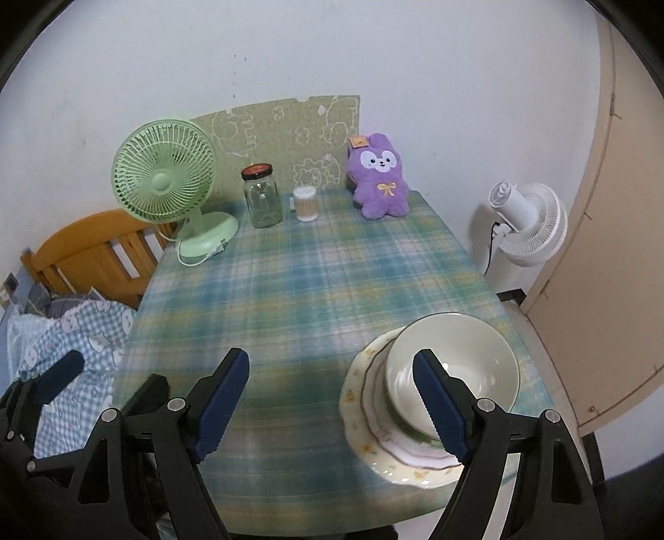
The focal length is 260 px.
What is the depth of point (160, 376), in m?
0.106
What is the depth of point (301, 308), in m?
0.417
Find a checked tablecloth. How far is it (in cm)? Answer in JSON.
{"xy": [311, 290], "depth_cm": 44.2}
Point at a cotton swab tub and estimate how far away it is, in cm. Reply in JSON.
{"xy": [306, 203], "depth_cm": 55.8}
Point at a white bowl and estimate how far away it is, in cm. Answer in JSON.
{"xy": [456, 365], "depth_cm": 23.4}
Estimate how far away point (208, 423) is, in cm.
6.8
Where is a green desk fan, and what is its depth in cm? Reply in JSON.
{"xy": [165, 182], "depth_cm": 35.5}
